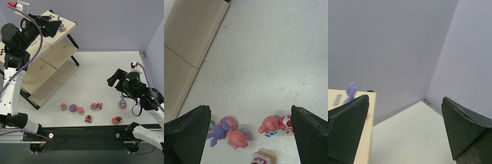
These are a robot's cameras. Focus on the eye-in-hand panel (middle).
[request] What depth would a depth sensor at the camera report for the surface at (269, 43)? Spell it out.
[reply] nineteen inches
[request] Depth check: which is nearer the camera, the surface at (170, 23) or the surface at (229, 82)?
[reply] the surface at (229, 82)
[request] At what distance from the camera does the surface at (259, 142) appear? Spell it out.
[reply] eighteen inches
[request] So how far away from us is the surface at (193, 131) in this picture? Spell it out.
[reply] four inches
